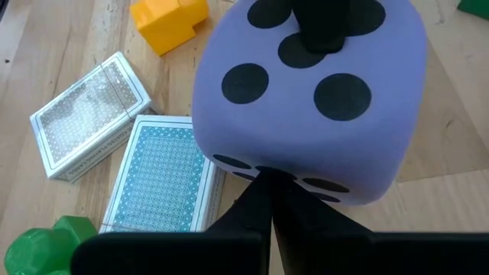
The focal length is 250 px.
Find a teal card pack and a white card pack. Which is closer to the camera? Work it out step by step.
Teal card pack: pixel (163, 183), depth: about 14.7 cm
White card pack: pixel (90, 114), depth: about 18.2 cm
Depths: 14.7 < 18.2
Closer to the camera: teal card pack
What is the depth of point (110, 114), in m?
0.177
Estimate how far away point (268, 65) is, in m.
0.087
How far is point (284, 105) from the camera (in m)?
0.082
